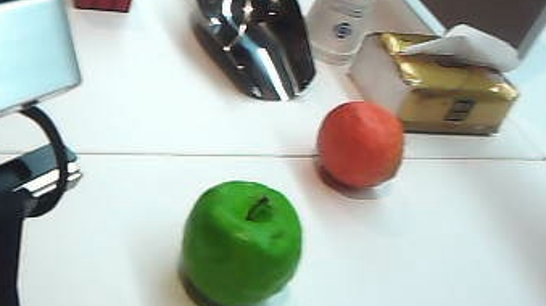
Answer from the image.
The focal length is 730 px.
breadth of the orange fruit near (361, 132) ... 7.0cm.
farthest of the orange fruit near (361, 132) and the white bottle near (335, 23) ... The white bottle.
